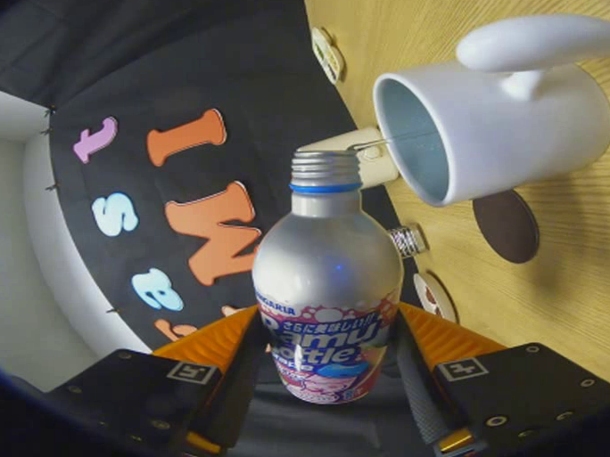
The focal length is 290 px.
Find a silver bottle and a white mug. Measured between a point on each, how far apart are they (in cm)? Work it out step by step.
Silver bottle: pixel (329, 261), depth ≈ 10.0 cm
White mug: pixel (495, 118), depth ≈ 6.6 cm
Offset across the image ≈ 6.7 cm
Depth offset = 10.0 − 6.6 = 3.4 cm
Total distance = √(offset across the image² + depth offset²) = √(6.7² + 3.4²) = 7.5 cm
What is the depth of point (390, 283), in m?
0.11
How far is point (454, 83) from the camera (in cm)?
6.9
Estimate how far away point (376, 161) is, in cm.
41.3
